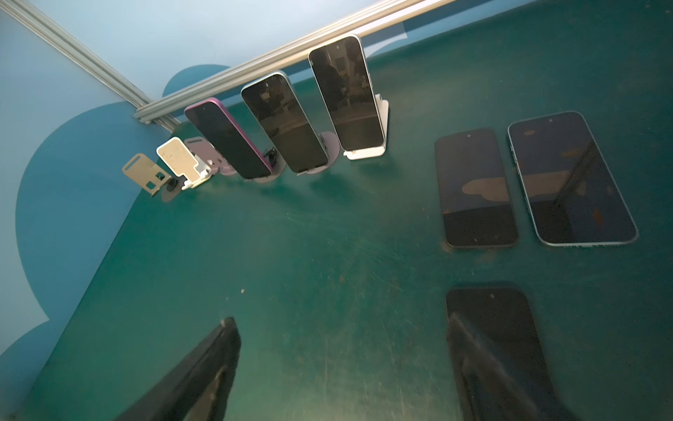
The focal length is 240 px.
Hey, quick one: is the white stand at pixel (x=377, y=151) or the purple-edged phone at pixel (x=211, y=119) farther from the gripper's fingertips?
=> the purple-edged phone
Where the purple-edged phone at pixel (x=211, y=119) is the reference, is the dark phone at pixel (x=477, y=212) right or left of it in the photo?
=> right
With respect to the image's vertical axis, is the purple-edged phone at pixel (x=211, y=119) displaced down or up from the dark phone at pixel (x=477, y=212)?
=> up
